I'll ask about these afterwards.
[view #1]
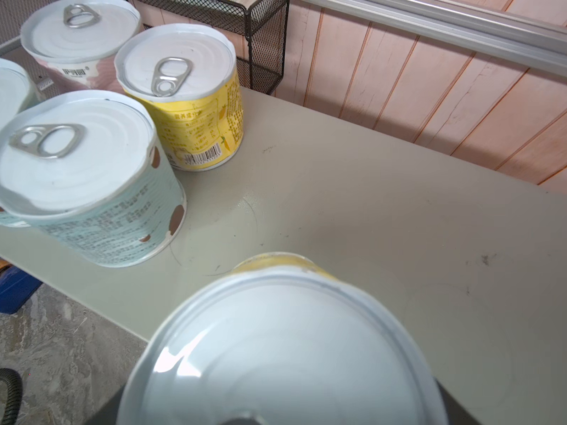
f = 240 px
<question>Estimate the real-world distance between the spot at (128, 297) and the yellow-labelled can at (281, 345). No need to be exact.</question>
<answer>0.12 m.</answer>
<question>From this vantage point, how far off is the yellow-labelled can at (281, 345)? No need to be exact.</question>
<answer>0.06 m.</answer>
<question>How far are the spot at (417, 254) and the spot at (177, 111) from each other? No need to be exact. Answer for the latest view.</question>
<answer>0.18 m.</answer>
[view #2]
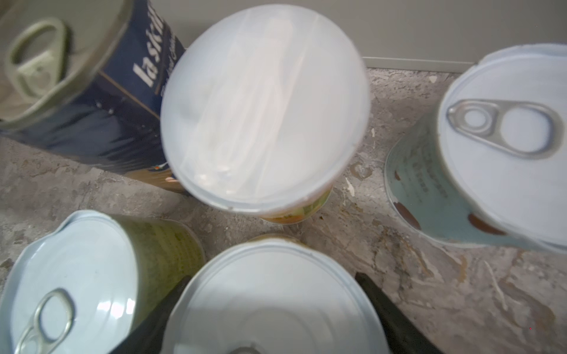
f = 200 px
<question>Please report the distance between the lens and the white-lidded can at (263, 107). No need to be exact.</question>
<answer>0.06 m.</answer>
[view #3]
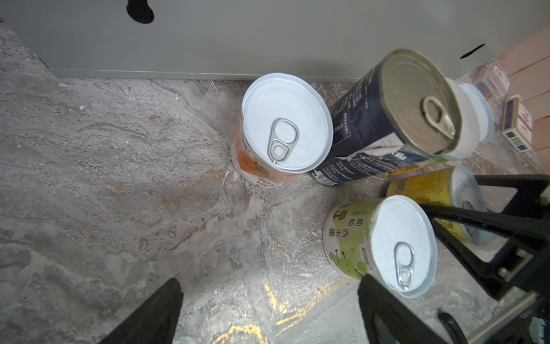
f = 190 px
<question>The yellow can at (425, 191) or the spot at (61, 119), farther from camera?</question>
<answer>The yellow can at (425, 191).</answer>
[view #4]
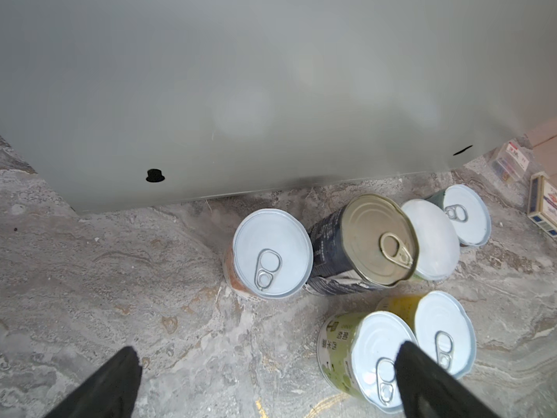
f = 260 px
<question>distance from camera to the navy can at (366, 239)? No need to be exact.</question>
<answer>0.21 m.</answer>
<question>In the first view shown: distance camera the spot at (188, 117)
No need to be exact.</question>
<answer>0.14 m.</answer>
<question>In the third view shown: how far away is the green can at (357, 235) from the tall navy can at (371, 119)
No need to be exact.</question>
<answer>0.09 m.</answer>
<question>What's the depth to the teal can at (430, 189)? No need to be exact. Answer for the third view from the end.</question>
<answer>0.09 m.</answer>
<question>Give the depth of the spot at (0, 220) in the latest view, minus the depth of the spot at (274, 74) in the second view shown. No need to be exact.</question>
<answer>0.15 m.</answer>
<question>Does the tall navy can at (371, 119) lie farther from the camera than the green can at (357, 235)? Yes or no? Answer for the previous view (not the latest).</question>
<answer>No.</answer>
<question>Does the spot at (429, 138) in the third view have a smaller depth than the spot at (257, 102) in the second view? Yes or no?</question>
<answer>No.</answer>
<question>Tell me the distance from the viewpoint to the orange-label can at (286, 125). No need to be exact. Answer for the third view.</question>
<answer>0.14 m.</answer>
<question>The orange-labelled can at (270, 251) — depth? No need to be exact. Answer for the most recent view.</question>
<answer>0.23 m.</answer>
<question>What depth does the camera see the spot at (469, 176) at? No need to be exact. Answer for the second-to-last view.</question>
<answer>0.20 m.</answer>
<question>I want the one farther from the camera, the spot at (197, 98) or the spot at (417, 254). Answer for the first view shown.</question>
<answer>The spot at (417, 254).</answer>
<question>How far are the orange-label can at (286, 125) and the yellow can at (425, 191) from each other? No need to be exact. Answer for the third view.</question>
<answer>0.17 m.</answer>
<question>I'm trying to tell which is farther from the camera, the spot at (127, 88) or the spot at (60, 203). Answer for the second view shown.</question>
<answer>The spot at (60, 203).</answer>
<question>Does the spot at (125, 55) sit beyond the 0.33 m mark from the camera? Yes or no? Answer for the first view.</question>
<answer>No.</answer>
